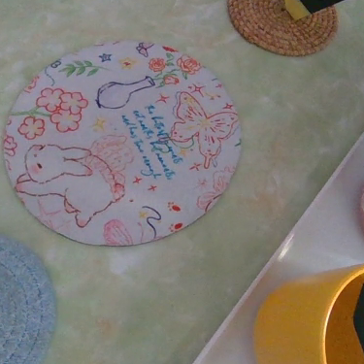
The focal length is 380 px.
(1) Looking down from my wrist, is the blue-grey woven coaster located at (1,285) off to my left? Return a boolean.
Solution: true
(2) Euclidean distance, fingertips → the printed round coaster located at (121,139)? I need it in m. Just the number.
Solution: 0.206
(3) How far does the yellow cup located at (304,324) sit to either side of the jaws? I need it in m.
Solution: right 0.062
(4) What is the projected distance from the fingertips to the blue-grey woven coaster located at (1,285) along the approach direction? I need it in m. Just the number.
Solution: 0.102
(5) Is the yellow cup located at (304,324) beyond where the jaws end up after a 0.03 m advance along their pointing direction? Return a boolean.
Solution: true
